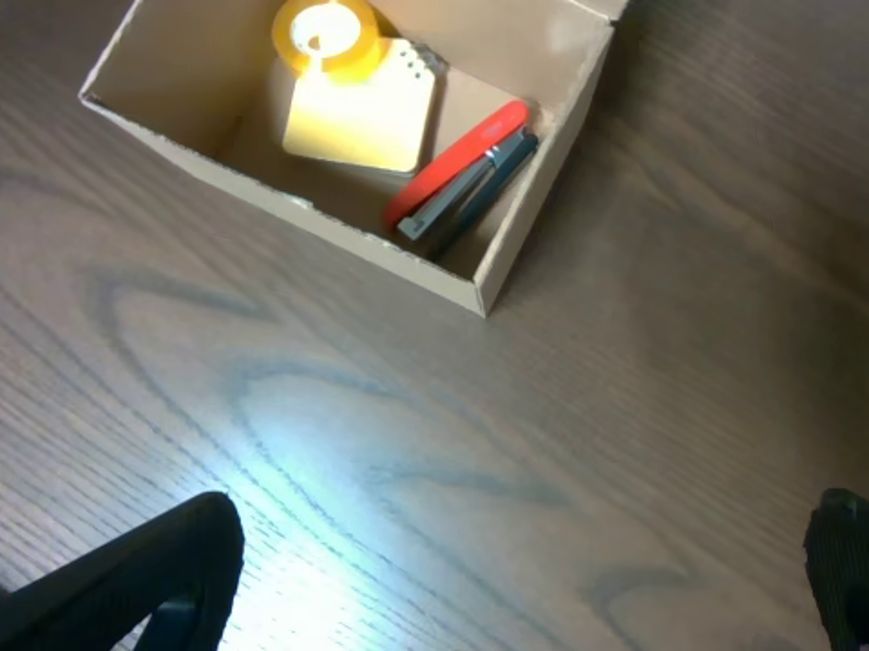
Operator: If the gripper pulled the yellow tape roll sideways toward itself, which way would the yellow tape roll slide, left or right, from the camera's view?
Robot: right
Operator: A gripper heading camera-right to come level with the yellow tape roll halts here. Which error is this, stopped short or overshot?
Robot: overshot
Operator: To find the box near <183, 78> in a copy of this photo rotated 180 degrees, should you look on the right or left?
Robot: right
